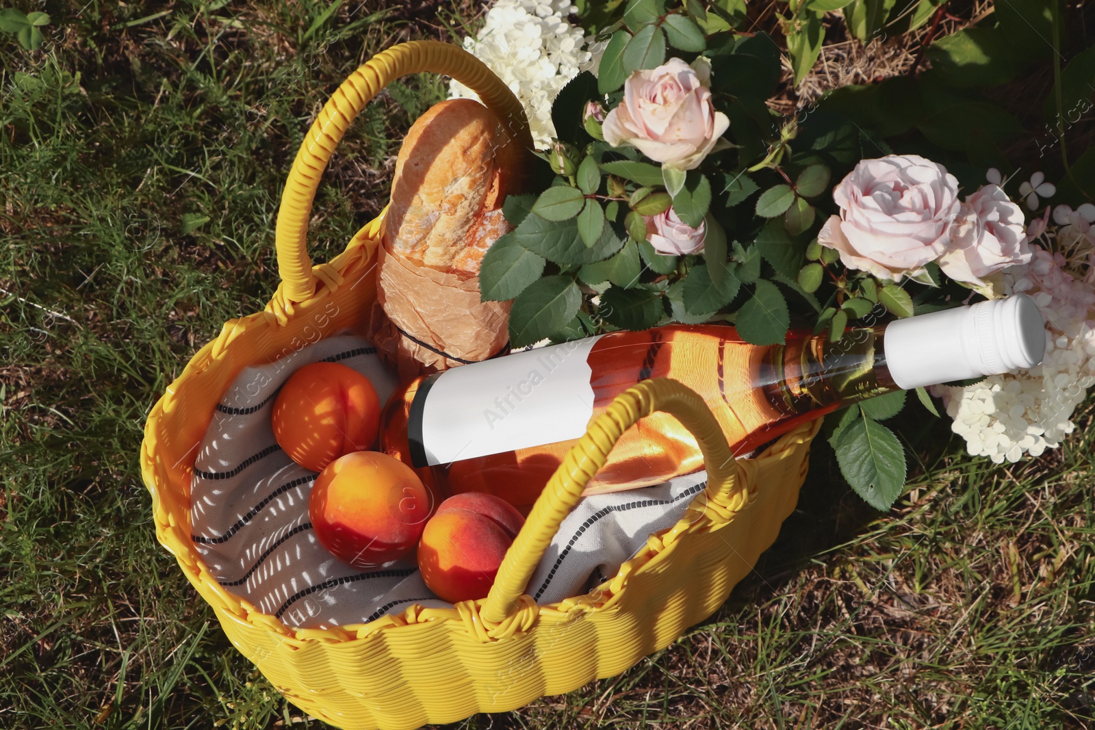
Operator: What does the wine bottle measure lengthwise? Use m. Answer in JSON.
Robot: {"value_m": 0.324}
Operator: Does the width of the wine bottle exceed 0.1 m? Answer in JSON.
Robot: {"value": false}
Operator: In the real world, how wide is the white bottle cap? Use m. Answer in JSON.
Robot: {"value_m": 0.028}
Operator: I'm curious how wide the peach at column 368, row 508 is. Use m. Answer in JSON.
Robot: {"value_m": 0.057}
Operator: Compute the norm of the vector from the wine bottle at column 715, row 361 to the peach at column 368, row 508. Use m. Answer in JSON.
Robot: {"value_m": 0.179}
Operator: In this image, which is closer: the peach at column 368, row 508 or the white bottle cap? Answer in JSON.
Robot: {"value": "white bottle cap"}
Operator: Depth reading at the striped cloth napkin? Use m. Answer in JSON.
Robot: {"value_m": 0.620}
